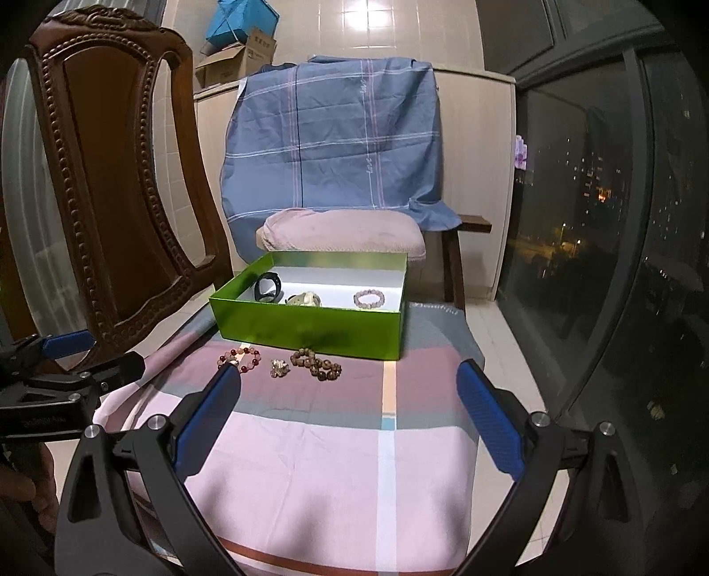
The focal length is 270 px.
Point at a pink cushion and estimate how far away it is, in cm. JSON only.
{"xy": [294, 228], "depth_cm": 63.1}
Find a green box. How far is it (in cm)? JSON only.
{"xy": [340, 328], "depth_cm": 32.7}
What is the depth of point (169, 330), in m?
0.387
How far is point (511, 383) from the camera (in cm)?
78.6
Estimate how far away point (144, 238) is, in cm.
29.9
